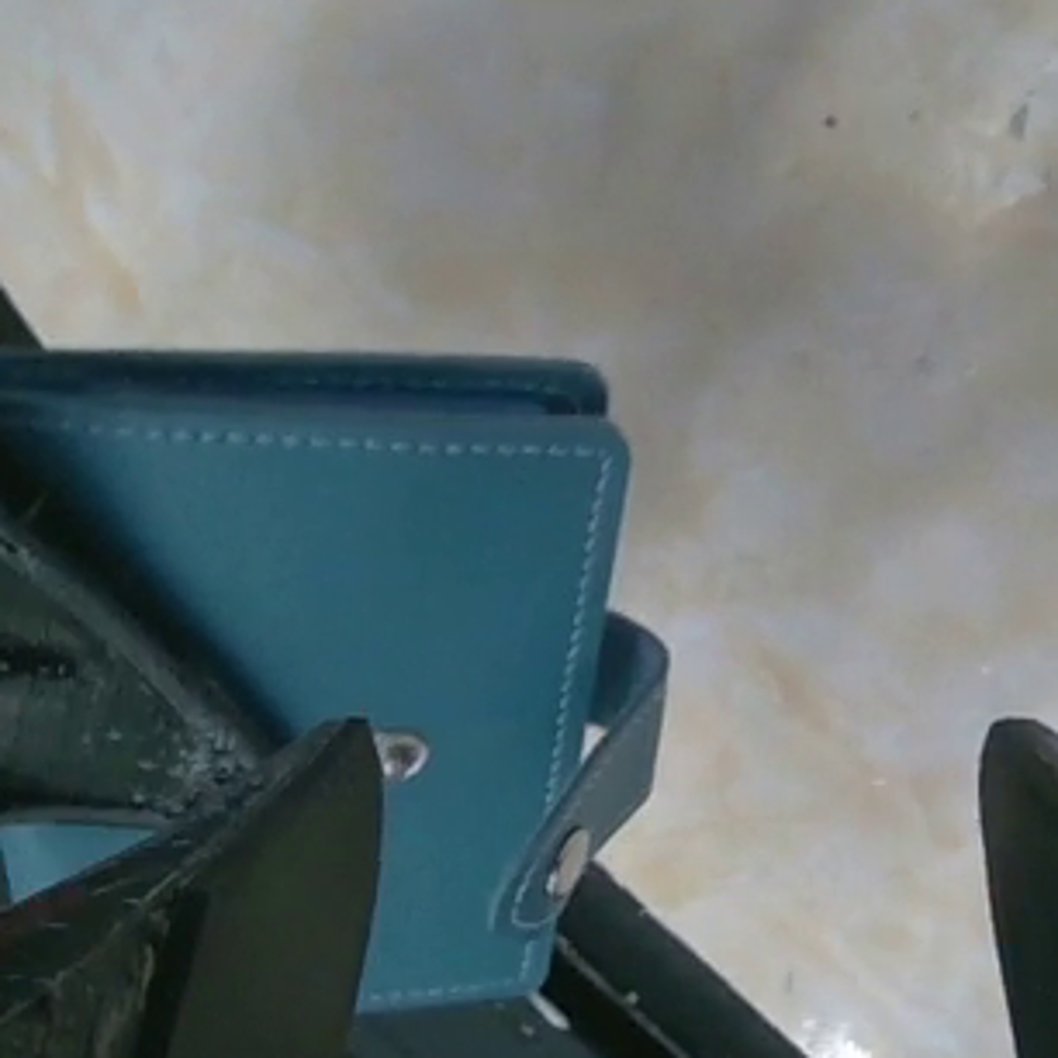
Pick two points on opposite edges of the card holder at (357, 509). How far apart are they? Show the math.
True span ~ 5.7 cm
Edges: (233, 682), (617, 430)
Apparent span = sqrt((617 - 233)**2 + (682 - 430)**2) = 459 px
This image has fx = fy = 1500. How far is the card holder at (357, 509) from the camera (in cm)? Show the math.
Depth = focal length * true span / apparent span = 1500 * 5.7 / 459 = 18.6 cm
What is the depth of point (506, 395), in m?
0.180
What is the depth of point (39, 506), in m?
0.162
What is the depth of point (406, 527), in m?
0.178
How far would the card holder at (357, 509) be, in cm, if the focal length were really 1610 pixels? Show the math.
Depth = focal length * true span / apparent span = 1610 * 5.7 / 459 = 20.0 cm
